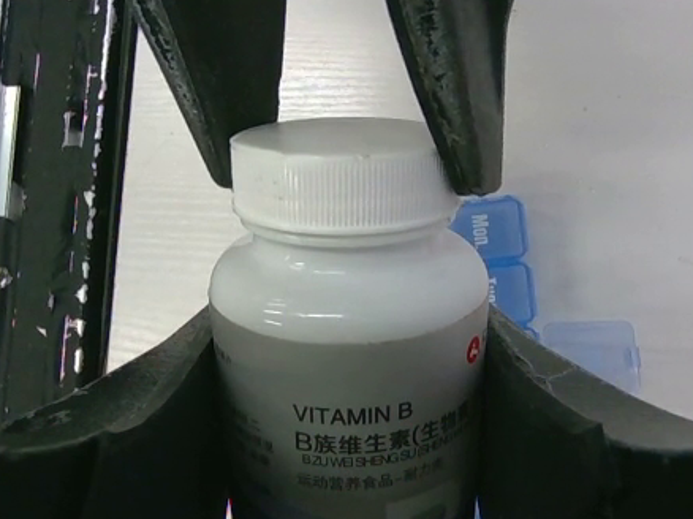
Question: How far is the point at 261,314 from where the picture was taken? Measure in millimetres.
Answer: 95 millimetres

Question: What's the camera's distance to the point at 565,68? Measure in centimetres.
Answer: 28 centimetres

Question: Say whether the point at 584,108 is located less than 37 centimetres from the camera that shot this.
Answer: yes

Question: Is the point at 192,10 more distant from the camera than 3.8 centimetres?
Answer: yes

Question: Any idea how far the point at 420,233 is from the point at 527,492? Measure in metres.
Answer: 0.04 metres

